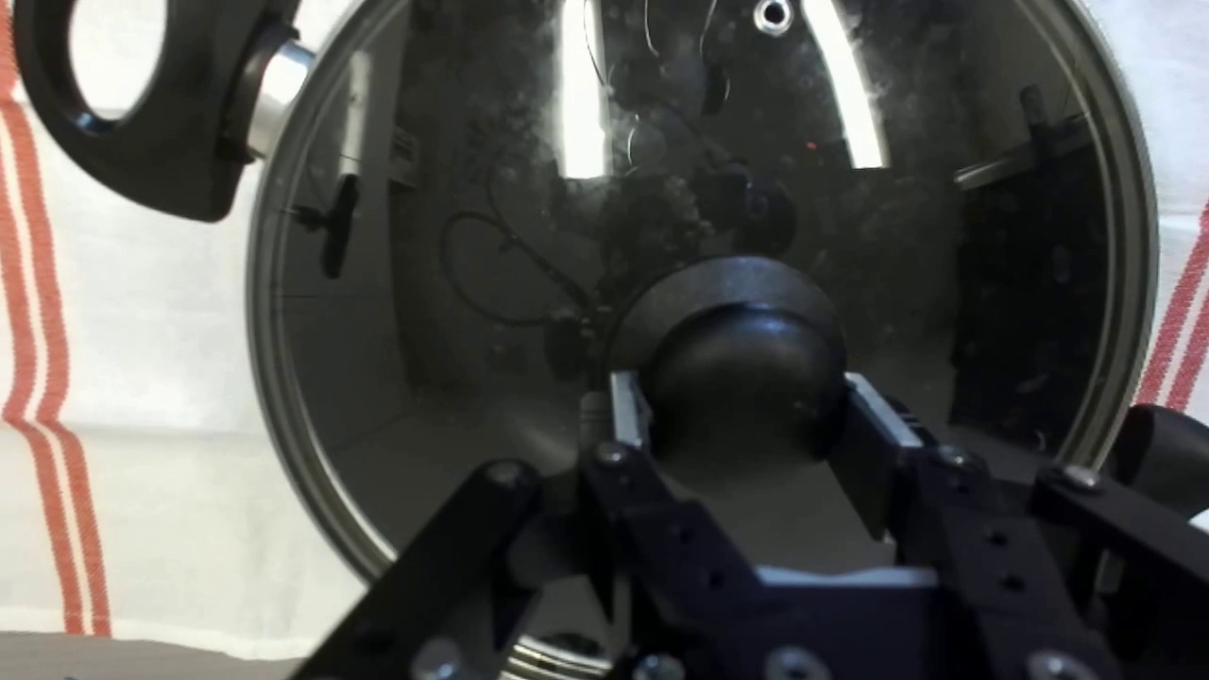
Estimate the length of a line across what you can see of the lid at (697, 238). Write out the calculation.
Actual span ≈ 25.5 cm
Edges: (250, 305), (1146, 172)
Apparent span = √((1146 − 250)² + (305 − 172)²) = 906 px
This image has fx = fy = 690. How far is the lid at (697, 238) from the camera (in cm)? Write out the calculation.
Depth = focal length × actual span / apparent span = 690 × 25.5 / 906 = 19.4 cm
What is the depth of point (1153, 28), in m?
0.272
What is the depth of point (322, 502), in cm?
21.2
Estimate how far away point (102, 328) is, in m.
0.325
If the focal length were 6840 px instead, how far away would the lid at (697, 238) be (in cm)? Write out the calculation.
Depth = focal length × actual span / apparent span = 6840 × 25.5 / 906 = 192.5 cm
